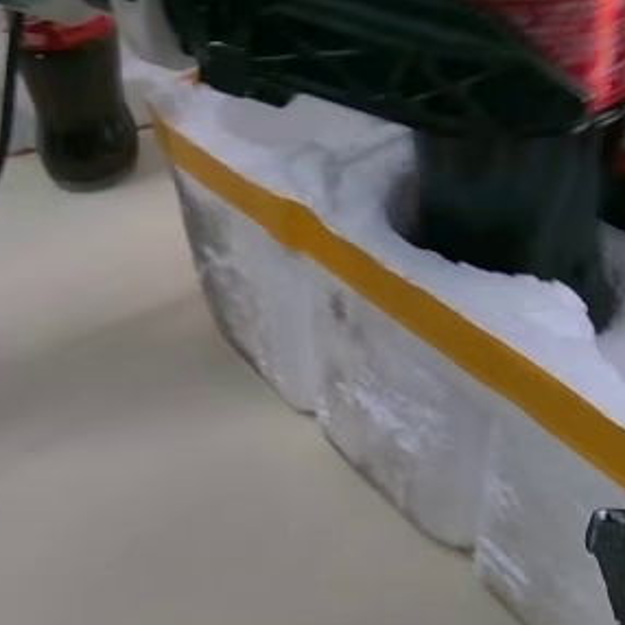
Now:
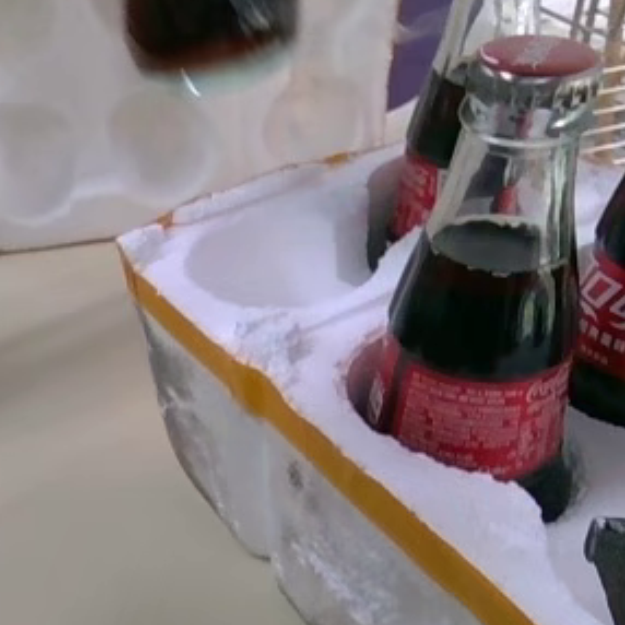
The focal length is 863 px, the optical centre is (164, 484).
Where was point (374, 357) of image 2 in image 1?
[411, 183]
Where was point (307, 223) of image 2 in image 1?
hidden
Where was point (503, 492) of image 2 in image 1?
[548, 291]
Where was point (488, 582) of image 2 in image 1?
[535, 367]
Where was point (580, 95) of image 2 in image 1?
out of view
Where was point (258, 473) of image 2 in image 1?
[301, 315]
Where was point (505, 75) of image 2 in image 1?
out of view
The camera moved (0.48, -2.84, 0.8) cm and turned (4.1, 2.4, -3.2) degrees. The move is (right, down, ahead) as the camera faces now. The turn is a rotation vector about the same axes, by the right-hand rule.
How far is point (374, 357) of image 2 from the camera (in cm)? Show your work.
Match in image 1: (411, 183)
Lens distortion: small
With the camera's turn undone = (411, 183) rotated by (-4.1, -2.4, 3.2) degrees = (382, 266)
Shift in y = 266 − 357 = -91 px
Pixels from centre = 266 − 484 = -218 px
Depth = (focal length × move down − pixels from centre × move ahead) / shift = (863 × (-2.84) − (-218) × 0.8) / (-91) = (-2450.92 − (-174.4)) / (-91) = -2276.52 / (-91) = 25.0 cm
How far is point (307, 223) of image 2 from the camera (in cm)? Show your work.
Match in image 1: hidden, so can't triangulate
Depth by eye ≈ 32.7 cm
